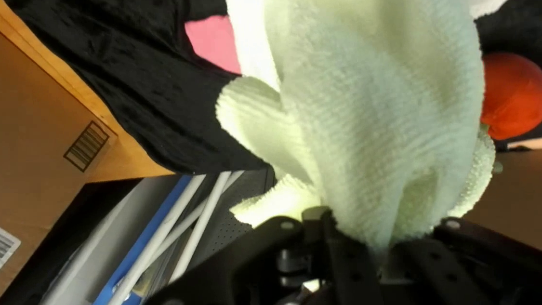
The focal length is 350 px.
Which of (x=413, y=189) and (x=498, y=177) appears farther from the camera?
(x=498, y=177)

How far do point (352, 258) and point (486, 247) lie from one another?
4.6 cm

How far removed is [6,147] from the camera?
0.474 m

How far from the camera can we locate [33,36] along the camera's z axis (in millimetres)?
482

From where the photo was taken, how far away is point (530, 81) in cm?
28.9

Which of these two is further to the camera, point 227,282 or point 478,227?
point 478,227

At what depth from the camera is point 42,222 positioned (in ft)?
1.611

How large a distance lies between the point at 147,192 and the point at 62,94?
0.919 m

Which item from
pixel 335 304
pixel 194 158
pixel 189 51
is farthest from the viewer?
pixel 194 158

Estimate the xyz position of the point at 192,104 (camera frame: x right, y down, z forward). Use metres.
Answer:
(-0.109, -0.067, 0.496)

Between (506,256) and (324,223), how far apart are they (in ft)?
0.180

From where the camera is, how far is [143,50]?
446 millimetres

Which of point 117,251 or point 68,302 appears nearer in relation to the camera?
point 68,302

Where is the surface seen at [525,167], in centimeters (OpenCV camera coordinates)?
(57.9, 3.4, 78.6)

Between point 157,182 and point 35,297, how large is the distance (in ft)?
2.158

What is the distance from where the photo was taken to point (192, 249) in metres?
1.180

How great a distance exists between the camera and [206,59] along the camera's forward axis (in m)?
0.418

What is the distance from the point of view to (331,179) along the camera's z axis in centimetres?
11.0

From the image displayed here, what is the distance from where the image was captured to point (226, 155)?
0.562 metres

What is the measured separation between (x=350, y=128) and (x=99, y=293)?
1.337 metres

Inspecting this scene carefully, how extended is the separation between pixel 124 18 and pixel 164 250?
0.950 meters

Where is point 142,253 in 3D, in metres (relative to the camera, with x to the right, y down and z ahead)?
(-0.349, 0.276, 0.974)

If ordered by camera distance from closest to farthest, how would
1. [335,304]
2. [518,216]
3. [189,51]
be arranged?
[335,304]
[189,51]
[518,216]
